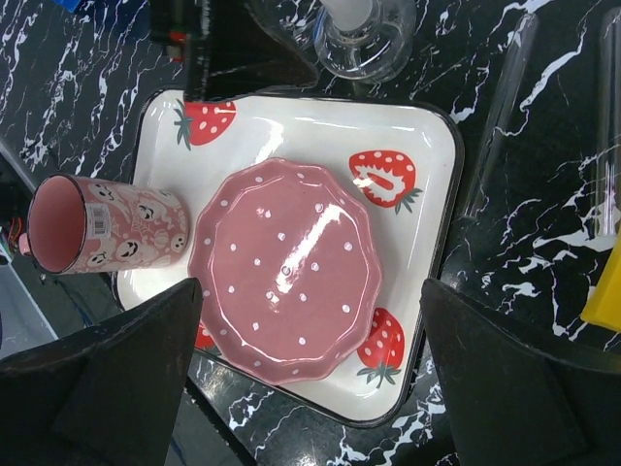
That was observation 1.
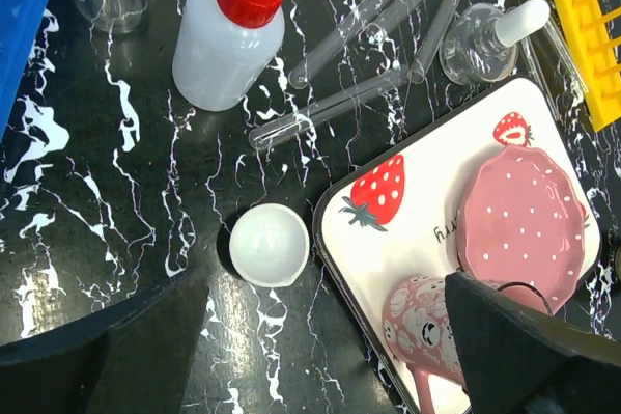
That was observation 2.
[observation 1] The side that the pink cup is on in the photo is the left.
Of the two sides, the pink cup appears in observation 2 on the right.
